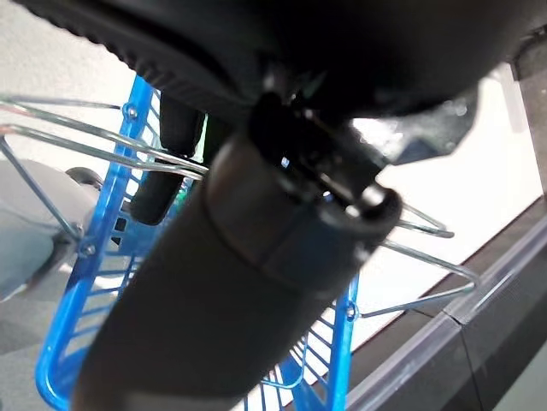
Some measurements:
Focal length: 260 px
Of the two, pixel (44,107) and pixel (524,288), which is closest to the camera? Pixel (44,107)
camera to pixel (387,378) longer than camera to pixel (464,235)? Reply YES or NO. NO
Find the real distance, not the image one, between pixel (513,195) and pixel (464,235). 299 millimeters
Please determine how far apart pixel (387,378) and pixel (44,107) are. 798 millimeters
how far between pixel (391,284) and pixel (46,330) 715 millimeters
